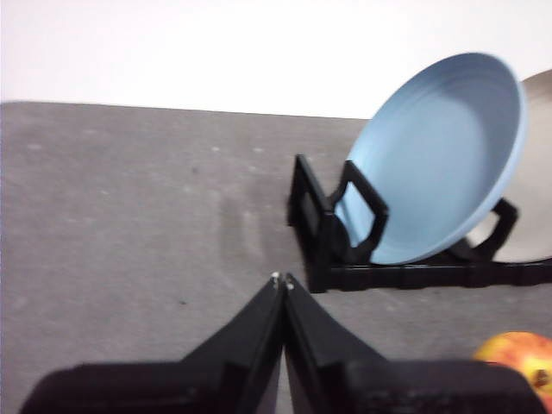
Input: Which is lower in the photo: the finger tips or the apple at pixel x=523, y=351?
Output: The apple at pixel x=523, y=351
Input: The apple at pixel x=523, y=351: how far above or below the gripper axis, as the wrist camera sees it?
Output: Down by 3.3 inches
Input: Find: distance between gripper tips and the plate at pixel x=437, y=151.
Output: About 11.1 inches
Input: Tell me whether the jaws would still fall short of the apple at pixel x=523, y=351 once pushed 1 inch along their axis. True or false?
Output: True
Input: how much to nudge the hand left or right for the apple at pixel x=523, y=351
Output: Right by 5.4 inches
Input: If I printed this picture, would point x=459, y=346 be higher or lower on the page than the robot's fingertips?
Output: Lower
